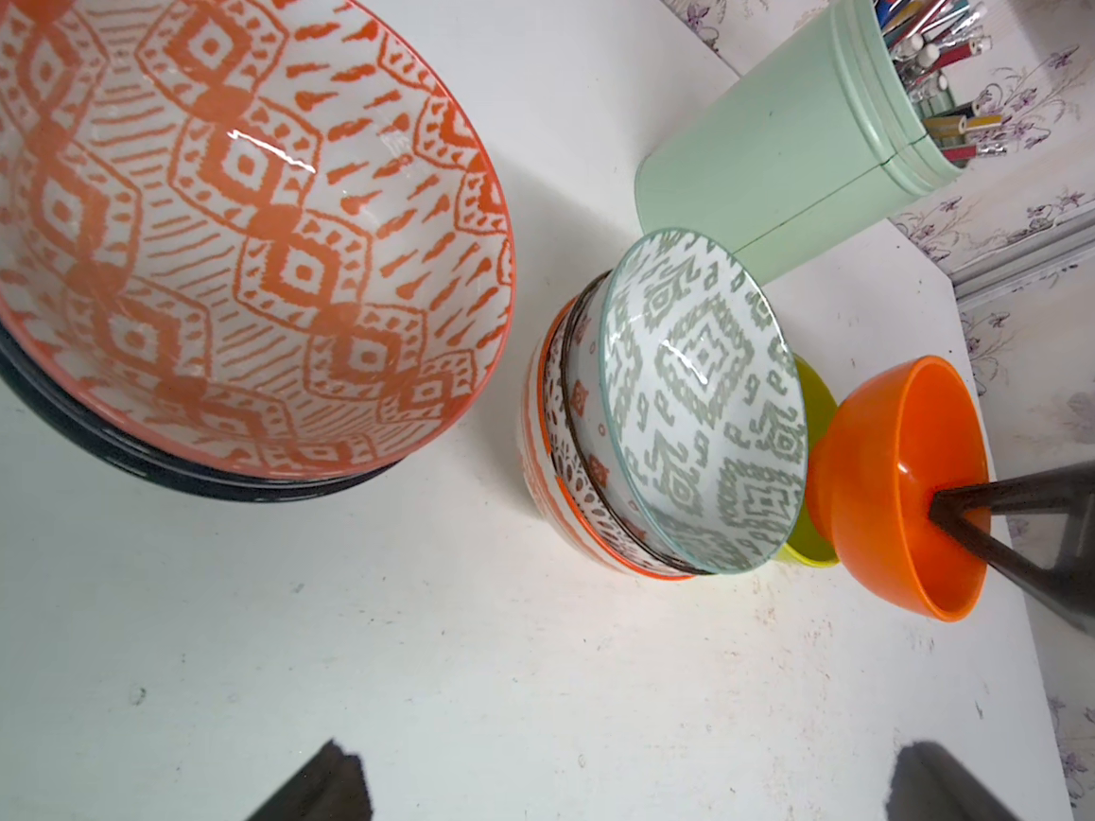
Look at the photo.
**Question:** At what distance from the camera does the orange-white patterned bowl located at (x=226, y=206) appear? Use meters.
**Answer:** approximately 0.179 m

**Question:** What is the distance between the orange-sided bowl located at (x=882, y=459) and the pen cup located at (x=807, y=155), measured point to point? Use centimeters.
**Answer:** approximately 14.4 cm

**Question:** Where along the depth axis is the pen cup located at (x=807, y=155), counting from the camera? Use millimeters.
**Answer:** approximately 312 mm

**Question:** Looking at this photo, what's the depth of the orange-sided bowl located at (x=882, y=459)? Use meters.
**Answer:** approximately 0.269 m

